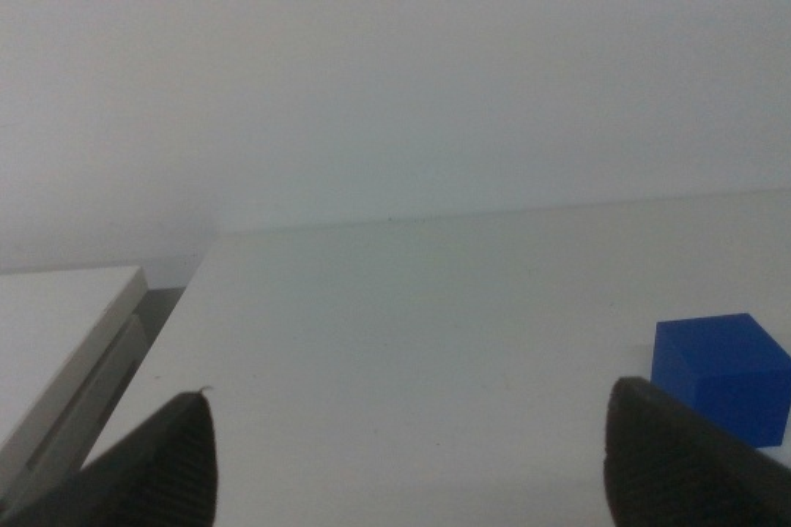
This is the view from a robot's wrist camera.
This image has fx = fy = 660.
[request] Left or right: which way must the jaws travel to line up with the small matte dark blue cube? Tell me briefly.
[reply] From what I can see, right.
[request] The small matte dark blue cube: still ahead of the fingertips after they advance 20 inches in the direction they face? Answer yes or no.
[reply] No.
